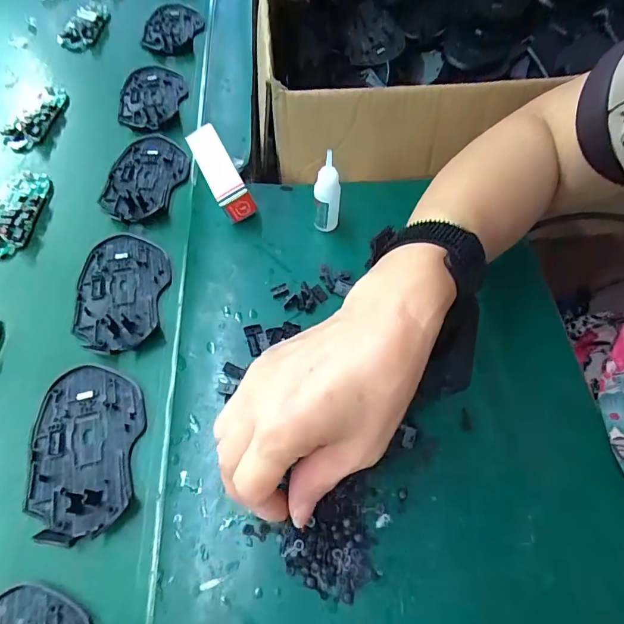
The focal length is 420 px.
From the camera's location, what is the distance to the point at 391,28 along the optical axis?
0.585 meters

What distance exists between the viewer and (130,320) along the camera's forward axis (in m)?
0.331

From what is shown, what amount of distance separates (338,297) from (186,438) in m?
0.153

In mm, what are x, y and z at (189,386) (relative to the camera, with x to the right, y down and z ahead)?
(-87, 53, 298)

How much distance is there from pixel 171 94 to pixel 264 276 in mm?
281

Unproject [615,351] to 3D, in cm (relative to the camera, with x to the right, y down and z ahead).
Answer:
(21.5, 2.8, 29.6)

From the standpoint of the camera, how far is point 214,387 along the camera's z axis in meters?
0.298

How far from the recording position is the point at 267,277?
349 millimetres

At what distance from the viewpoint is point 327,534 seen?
0.814 feet

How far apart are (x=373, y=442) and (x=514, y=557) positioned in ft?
0.459

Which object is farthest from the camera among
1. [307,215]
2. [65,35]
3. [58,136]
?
[65,35]

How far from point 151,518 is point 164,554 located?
26 millimetres

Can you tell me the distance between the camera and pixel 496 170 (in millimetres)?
276

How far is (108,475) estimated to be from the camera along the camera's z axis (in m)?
0.272

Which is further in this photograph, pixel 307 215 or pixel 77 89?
pixel 77 89

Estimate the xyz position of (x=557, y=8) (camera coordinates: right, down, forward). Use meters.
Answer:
(0.307, -0.380, 0.524)

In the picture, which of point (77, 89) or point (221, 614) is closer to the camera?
point (221, 614)

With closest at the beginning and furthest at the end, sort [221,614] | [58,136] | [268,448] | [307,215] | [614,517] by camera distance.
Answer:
[268,448] → [221,614] → [614,517] → [307,215] → [58,136]

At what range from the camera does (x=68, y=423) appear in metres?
0.290

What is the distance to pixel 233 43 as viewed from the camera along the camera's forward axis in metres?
0.518

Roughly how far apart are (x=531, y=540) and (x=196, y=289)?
11.44 inches

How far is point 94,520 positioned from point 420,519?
0.203 meters

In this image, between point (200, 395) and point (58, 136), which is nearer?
point (200, 395)
